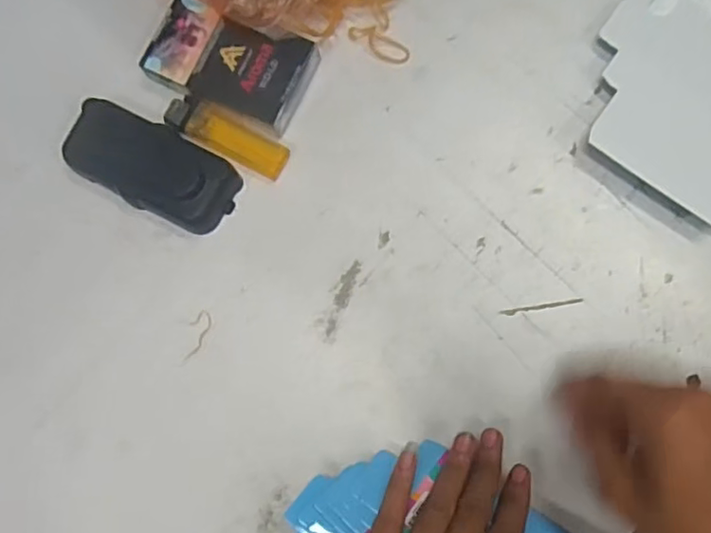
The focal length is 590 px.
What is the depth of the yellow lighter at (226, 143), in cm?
38.4
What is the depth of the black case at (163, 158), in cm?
38.3
